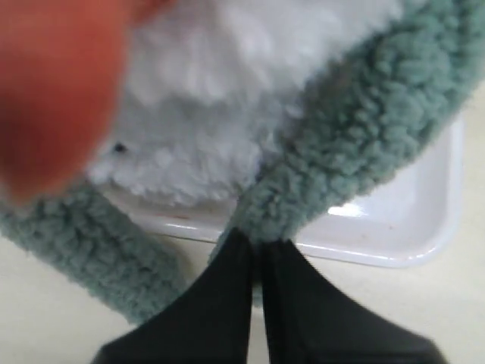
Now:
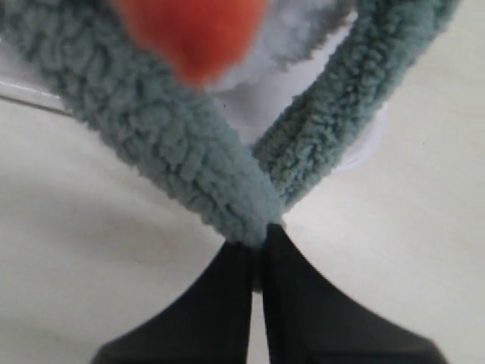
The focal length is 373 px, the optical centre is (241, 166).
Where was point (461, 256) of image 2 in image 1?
out of view
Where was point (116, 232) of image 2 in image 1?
out of view
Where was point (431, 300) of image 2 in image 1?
out of view
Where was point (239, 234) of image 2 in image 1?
on the gripper
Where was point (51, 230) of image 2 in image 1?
out of view
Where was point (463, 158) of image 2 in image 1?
out of view
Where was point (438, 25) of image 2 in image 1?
moved
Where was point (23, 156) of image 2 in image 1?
hidden
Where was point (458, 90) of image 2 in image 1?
out of view
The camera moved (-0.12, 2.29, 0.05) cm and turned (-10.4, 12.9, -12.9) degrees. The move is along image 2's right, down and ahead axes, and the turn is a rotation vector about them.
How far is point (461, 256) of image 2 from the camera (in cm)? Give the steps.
Match in image 1: out of view, so can't triangulate
Depth by eye ~ 23.2 cm
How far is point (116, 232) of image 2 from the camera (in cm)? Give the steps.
Match in image 1: out of view, so can't triangulate
Depth by eye ~ 17.5 cm
